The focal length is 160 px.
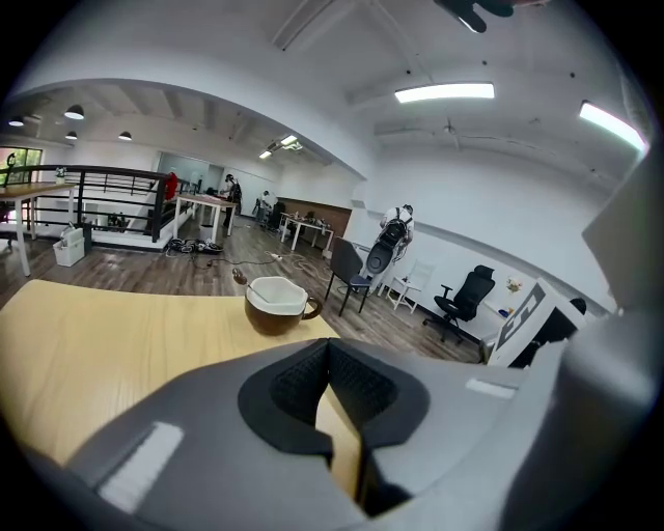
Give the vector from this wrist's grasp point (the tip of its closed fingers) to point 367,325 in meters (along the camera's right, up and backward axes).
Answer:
(0.452, -0.676, -1.641)

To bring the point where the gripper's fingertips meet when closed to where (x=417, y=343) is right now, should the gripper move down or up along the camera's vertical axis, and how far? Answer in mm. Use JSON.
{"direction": "down", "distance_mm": 923}

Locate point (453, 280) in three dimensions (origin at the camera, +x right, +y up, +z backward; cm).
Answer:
(223.6, -30.3, -235.9)

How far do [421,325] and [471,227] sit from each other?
72.73 inches

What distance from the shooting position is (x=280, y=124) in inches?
74.82

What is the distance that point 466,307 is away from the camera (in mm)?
1850

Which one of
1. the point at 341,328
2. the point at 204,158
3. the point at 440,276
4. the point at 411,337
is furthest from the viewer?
the point at 204,158

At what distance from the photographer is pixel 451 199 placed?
2285mm

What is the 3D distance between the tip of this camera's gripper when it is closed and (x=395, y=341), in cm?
183.7

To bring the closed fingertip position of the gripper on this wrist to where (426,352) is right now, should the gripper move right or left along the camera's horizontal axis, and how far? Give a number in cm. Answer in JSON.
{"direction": "right", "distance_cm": 113.4}

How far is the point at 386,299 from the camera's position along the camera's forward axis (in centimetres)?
271.9

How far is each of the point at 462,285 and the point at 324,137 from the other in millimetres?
3593

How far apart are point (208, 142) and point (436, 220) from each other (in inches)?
275.21

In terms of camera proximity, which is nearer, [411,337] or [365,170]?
[411,337]

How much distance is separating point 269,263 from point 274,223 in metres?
3.802

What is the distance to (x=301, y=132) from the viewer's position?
208.9 centimetres

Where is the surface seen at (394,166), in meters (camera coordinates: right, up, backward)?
(1.489, 2.202, -3.054)

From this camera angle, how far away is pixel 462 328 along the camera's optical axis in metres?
2.136

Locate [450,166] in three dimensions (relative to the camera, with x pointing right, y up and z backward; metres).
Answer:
(2.295, 1.835, -2.223)

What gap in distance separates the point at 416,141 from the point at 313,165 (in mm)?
3855

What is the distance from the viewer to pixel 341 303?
2.062m

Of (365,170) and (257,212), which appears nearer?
(365,170)

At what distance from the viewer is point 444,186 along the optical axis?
2.353 m

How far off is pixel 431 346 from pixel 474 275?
1447 millimetres

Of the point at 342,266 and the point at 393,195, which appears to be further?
the point at 393,195

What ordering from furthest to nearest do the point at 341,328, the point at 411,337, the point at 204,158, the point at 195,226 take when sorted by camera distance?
1. the point at 204,158
2. the point at 195,226
3. the point at 411,337
4. the point at 341,328

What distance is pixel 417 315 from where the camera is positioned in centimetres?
243.0
